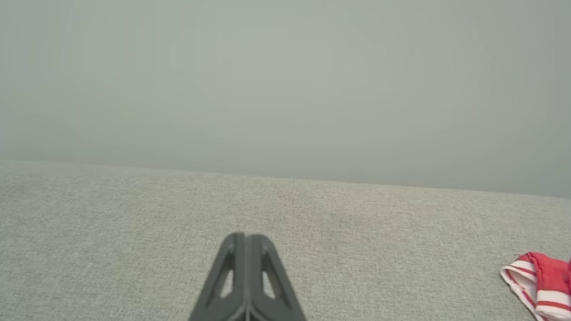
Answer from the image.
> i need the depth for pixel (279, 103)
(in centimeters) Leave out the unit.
64.4
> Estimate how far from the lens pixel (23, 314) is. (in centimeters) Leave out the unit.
25.1
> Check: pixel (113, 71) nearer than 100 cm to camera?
Yes
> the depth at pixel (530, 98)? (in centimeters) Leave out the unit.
59.9
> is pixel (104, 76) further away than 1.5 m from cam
No
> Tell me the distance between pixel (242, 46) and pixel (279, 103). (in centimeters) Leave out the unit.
9.9
